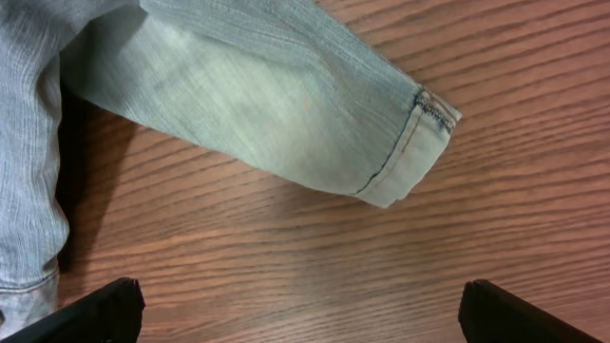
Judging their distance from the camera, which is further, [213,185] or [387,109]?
[213,185]

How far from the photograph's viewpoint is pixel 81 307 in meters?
0.07

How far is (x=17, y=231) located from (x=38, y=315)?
7.1cm

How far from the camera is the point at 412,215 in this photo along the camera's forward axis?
244 mm

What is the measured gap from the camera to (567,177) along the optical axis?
0.766 ft

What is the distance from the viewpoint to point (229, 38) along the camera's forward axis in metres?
0.22

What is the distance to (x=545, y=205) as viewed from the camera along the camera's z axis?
0.779ft

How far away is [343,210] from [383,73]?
0.10 m

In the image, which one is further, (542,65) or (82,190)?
(82,190)

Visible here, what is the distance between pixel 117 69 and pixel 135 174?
0.07 meters

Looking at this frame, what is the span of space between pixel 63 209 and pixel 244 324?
16.5 cm

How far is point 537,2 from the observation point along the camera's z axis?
0.22m

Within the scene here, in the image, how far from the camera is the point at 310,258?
254 millimetres

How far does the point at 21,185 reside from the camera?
8.60 inches

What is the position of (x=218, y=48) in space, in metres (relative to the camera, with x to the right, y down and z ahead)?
(-0.057, -0.081, 0.224)

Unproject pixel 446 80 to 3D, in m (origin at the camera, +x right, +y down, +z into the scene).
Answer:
(0.094, -0.060, 0.227)

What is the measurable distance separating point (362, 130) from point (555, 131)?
0.13 metres

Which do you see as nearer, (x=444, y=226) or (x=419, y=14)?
(x=419, y=14)

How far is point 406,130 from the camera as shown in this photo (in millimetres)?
231

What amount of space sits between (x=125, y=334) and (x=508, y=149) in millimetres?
241

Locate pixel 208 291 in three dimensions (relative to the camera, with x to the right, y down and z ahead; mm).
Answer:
(-75, 93, 263)
